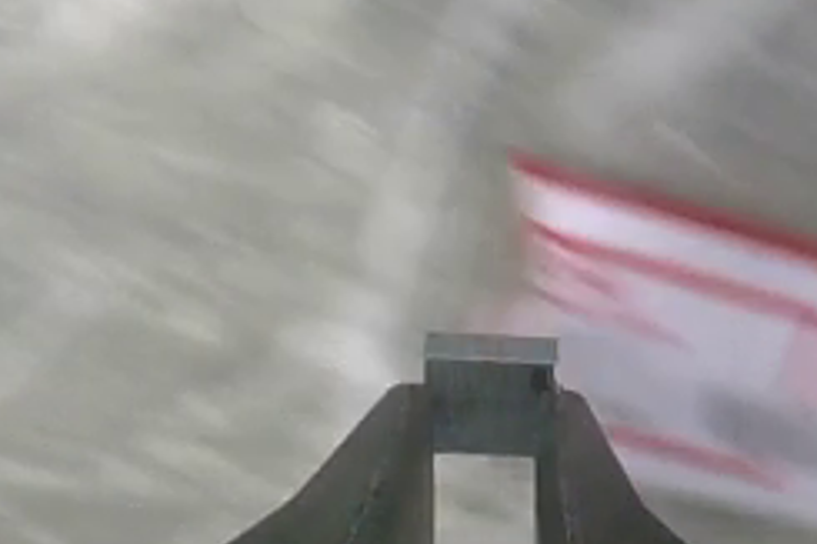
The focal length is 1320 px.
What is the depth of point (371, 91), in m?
0.179
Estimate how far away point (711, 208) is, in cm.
18.6
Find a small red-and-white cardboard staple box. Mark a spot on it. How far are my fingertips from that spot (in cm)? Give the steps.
Where the fingertips would meet: at (484, 417), depth: about 14.9 cm
Small red-and-white cardboard staple box: at (768, 375), depth: about 18.3 cm
Forward = object depth - fingertip depth = 18.3 - 14.9 = 3.4 cm
Right of the fingertips: about 3.8 cm
Down from the fingertips: about -0.1 cm
Total distance = sqrt(forward^2 + right^2 + down^2) = sqrt(3.4^2 + 3.8^2 + (-0.1)^2) = 5.1 cm
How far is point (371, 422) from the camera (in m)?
0.131
